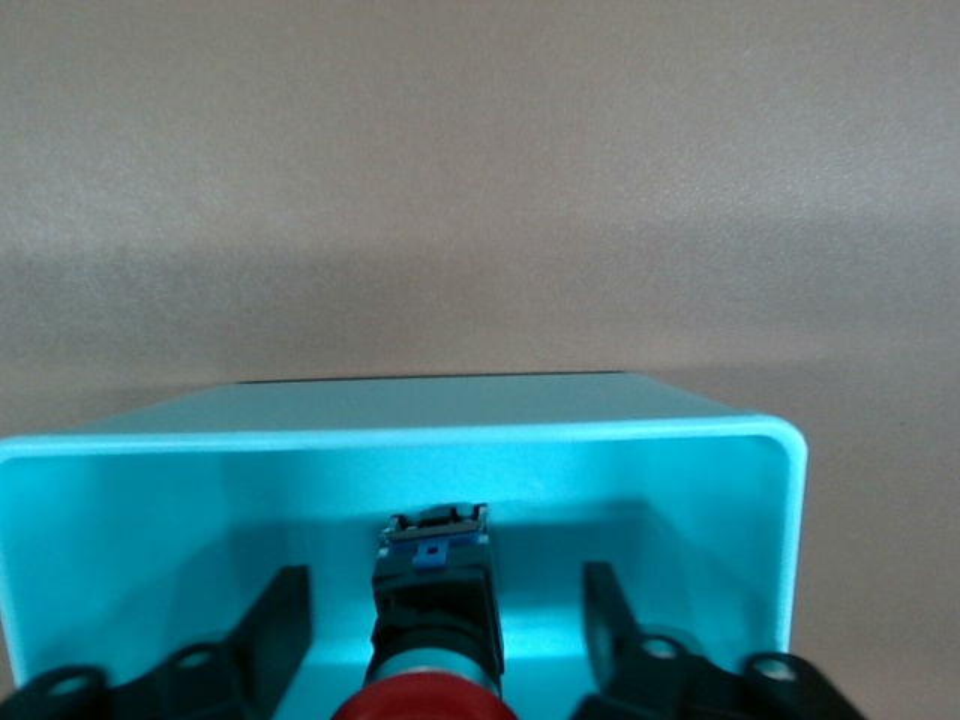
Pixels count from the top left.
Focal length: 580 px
- claw alignment to the cyan bin located at x=149, y=497: 7.1 cm to the left and 3.3 cm up
- fingertips to the red button located at x=432, y=602: 3.2 cm
